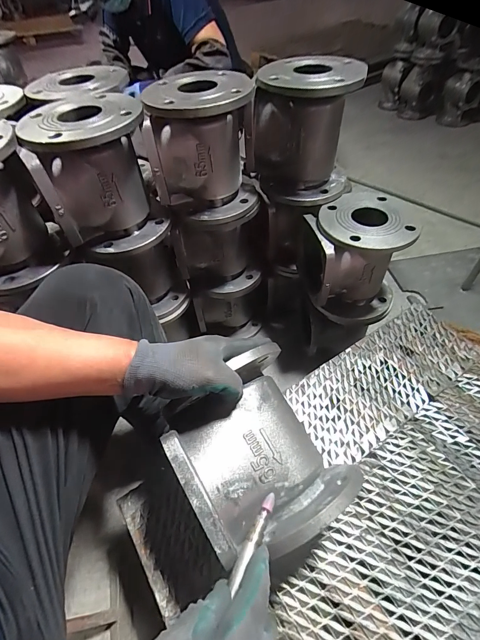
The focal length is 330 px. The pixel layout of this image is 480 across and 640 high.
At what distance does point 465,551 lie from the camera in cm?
45.1

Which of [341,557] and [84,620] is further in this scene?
[84,620]

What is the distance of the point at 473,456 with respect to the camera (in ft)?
1.746

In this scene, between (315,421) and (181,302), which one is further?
(181,302)

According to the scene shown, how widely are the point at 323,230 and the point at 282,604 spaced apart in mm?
578

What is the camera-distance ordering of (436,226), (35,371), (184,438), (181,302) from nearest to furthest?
(35,371) → (184,438) → (181,302) → (436,226)

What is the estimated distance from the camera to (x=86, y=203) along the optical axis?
549mm

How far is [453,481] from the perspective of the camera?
508 mm

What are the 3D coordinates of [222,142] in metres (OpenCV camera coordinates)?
(-0.032, -0.327, 0.611)

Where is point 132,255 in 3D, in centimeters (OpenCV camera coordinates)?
(-19.8, -12.0, 61.1)

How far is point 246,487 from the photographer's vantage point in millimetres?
352

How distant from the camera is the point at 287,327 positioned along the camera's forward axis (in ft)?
3.091

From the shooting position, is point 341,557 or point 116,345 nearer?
point 116,345

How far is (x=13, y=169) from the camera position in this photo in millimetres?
511

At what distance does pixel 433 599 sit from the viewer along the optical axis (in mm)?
422

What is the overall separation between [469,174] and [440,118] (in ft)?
2.554

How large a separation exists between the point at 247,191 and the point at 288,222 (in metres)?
0.119

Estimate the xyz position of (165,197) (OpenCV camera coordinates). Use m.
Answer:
(-0.145, -0.236, 0.639)

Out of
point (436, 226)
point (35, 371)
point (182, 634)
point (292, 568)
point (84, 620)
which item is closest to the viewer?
point (182, 634)

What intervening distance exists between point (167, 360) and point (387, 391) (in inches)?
17.67

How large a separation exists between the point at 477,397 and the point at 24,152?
82.6cm

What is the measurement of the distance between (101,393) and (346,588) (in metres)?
0.405

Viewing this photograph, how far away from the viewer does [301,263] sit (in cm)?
82.8
